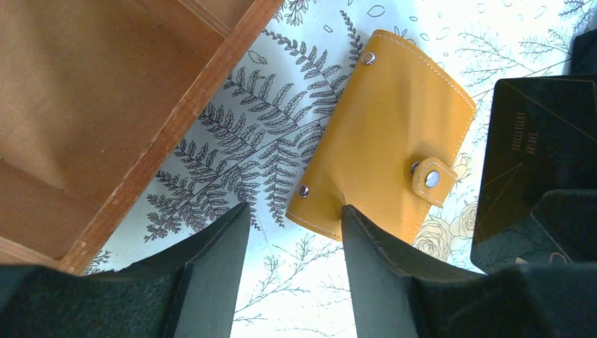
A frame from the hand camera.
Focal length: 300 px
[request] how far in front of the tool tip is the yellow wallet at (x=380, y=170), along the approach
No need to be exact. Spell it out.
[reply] Seventeen millimetres.
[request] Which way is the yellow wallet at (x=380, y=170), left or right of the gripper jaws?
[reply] Right.
